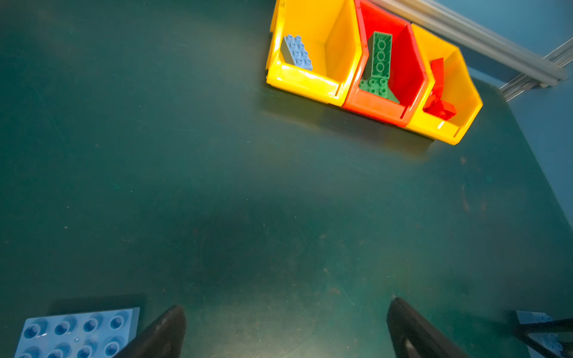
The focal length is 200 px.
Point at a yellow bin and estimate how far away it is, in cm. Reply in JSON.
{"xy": [323, 21], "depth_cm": 35.1}
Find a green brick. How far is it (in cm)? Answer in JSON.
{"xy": [377, 69], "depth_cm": 31.7}
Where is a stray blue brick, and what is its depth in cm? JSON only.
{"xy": [295, 55], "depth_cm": 31.2}
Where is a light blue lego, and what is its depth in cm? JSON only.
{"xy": [94, 334], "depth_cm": 14.6}
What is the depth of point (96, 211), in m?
0.187
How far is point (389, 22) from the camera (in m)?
0.357
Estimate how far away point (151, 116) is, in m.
0.234
